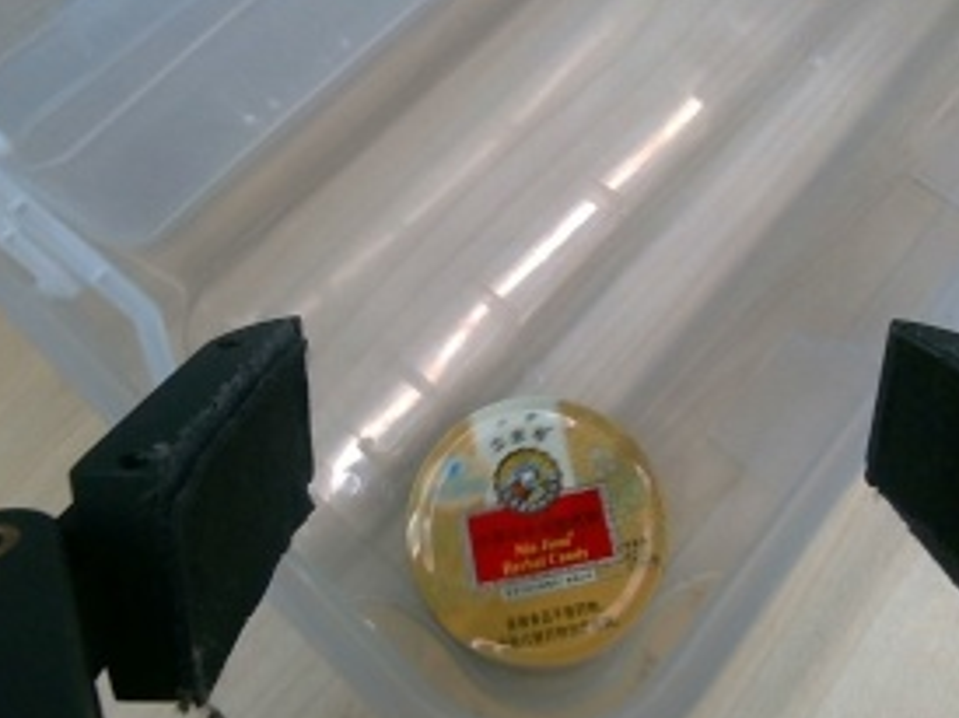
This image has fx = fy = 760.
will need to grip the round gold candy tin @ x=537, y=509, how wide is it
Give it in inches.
3 inches.

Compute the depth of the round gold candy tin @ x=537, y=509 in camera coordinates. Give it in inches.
8 inches.

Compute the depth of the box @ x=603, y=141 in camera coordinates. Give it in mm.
277 millimetres.

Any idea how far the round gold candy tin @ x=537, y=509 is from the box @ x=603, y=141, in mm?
139 millimetres.

